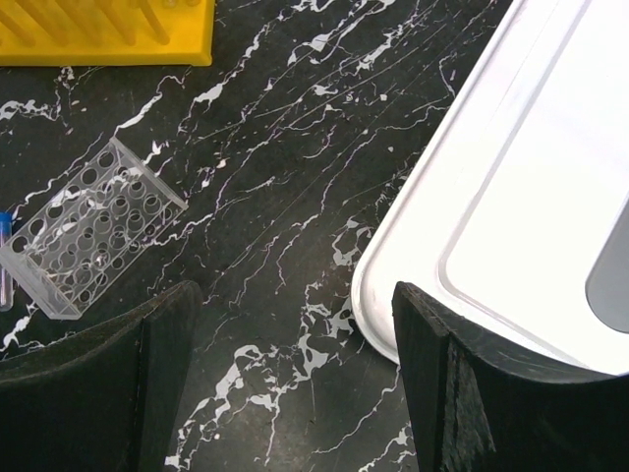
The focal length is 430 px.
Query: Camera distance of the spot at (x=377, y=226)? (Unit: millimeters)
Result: It's roughly 354 millimeters from the lens.
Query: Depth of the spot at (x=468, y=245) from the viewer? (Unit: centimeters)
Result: Its depth is about 19.3 centimeters.
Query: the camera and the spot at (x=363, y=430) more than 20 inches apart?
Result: no
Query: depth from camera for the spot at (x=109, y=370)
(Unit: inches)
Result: Roughly 3.2 inches from the viewpoint.
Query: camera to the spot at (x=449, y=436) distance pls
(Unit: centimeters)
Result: Maybe 8.8 centimeters.
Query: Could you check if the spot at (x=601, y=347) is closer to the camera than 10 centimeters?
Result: no
